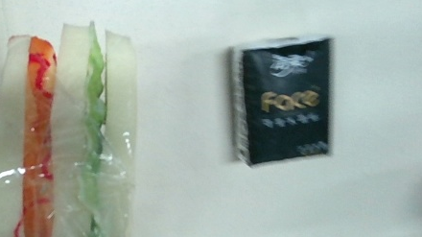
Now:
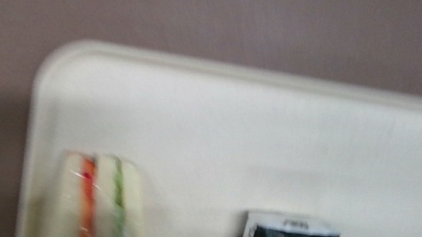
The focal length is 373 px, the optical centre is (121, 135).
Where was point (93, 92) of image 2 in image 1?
out of view
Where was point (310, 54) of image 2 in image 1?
out of view
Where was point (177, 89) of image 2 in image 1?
out of view
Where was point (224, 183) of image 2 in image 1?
[200, 24]
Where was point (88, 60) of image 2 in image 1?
out of view
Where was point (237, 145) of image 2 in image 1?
out of view
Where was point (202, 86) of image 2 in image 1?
out of view
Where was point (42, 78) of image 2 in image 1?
out of view
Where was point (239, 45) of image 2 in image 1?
out of view
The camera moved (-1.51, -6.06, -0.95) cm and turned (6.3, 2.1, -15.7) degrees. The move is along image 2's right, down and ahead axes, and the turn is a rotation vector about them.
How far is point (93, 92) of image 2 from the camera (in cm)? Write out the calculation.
In image 1: out of view, so can't triangulate
Depth: about 23.3 cm
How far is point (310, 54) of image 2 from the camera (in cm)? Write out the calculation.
In image 1: out of view, so can't triangulate
Depth: about 23.5 cm
